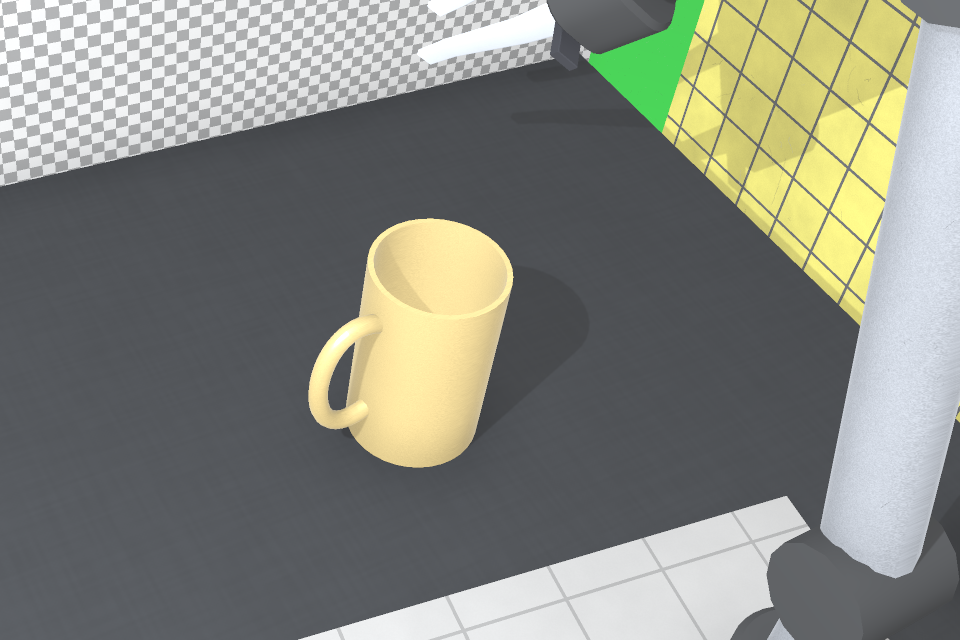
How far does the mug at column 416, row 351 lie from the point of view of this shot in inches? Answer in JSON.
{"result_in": 26.9}
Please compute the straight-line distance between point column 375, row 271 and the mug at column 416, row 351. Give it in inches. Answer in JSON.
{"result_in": 2.2}
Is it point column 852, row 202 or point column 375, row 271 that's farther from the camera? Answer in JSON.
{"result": "point column 852, row 202"}
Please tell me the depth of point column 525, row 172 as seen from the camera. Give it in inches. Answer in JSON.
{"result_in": 37.2}
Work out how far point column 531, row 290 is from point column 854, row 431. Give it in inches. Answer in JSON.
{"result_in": 13.4}
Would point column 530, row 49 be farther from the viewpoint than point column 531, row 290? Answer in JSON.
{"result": true}
